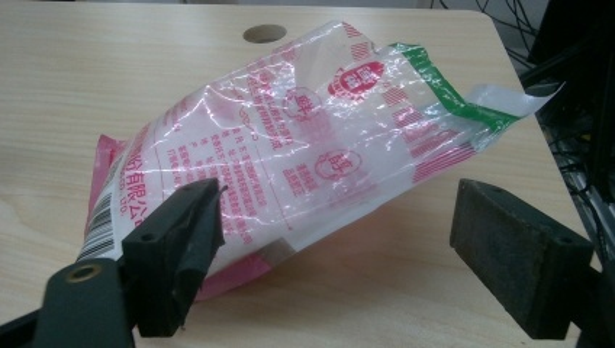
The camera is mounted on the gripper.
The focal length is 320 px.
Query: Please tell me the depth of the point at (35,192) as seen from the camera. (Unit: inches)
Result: 8.3 inches
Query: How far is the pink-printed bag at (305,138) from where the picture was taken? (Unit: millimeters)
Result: 143 millimeters
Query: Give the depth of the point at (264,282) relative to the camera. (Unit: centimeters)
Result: 16.3 centimeters
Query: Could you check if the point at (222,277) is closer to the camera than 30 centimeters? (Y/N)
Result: Y
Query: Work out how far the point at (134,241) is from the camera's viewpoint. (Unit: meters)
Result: 0.063 meters
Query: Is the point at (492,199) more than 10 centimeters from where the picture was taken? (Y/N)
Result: N
